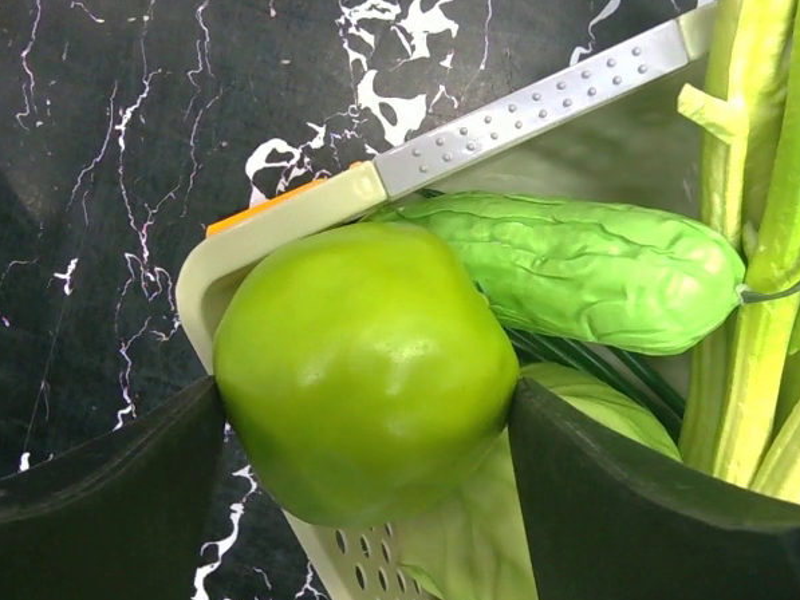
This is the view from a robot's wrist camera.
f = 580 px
Q1. distance left right from fingers to the cucumber at (x=582, y=269)?
A1. Right 2 inches.

Q2. Check whether the green apple at (x=361, y=363) sits less than 2 inches away from the jaw tips. (yes/no)
A2. Yes.

Q3. Along the line the hand is pointing, how far ahead of the fingertips does the cucumber at (x=582, y=269) lie?
A3. 1 inch.

